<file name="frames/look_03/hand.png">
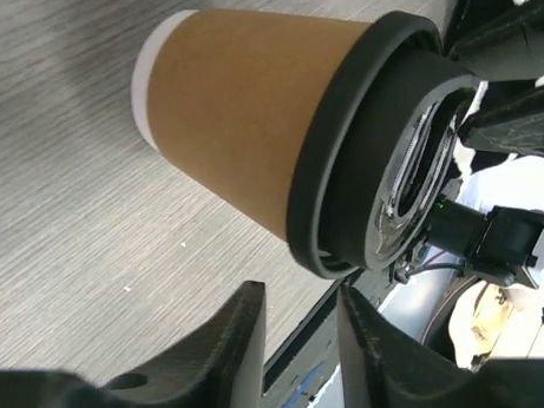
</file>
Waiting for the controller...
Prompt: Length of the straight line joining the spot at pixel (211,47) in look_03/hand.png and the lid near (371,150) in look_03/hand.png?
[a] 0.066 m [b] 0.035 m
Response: a

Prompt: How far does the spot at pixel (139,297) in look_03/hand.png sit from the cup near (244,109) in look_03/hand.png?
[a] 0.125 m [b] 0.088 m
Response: a

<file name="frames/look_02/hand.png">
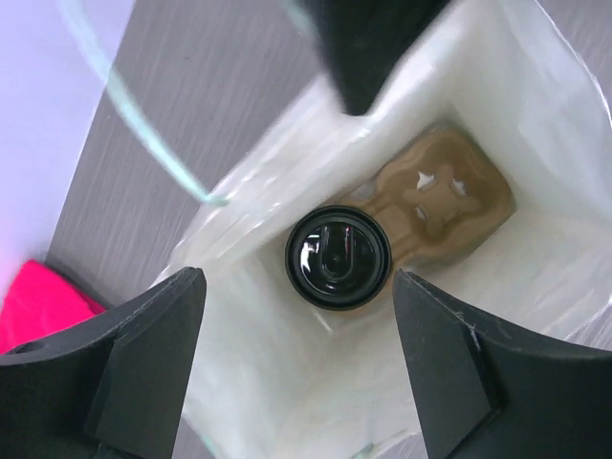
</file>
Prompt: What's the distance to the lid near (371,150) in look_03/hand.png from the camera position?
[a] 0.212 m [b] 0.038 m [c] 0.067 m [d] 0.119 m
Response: d

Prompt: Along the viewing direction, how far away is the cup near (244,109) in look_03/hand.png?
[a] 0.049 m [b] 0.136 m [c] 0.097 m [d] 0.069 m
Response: b

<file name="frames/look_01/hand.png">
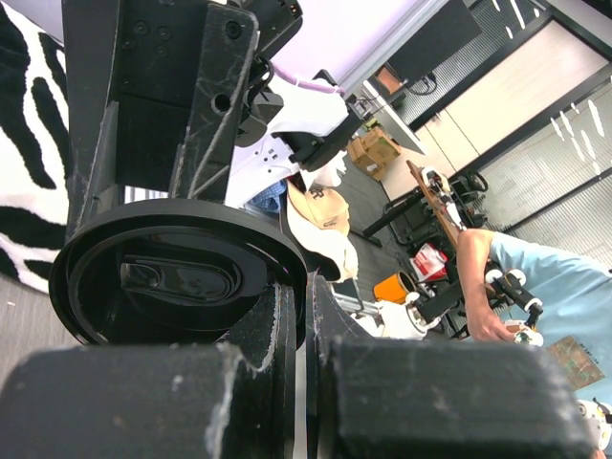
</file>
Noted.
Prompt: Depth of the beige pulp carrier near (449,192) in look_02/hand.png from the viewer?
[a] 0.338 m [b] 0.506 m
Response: a

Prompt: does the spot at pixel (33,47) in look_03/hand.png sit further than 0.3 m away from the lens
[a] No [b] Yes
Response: a

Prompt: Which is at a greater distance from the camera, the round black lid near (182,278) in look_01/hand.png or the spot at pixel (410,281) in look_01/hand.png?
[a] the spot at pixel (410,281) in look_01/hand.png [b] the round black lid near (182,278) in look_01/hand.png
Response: a

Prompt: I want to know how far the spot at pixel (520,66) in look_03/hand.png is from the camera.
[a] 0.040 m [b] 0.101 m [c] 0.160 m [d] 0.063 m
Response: c

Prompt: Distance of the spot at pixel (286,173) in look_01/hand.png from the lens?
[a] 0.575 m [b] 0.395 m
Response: a

